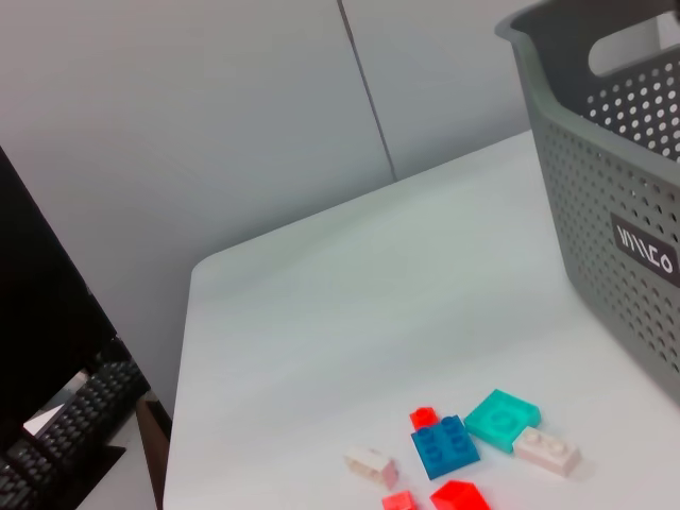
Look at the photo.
The teal block @ column 502, row 417 measures 3 centimeters across.
In reality, the blue block @ column 444, row 446 is 3 centimeters wide.
Of the pair the blue block @ column 444, row 446 and the grey storage bin @ column 596, row 140, the one farther out is the blue block.
Between the small black label @ column 657, row 255 and the teal block @ column 502, row 417, the one more in the foreground is the small black label.
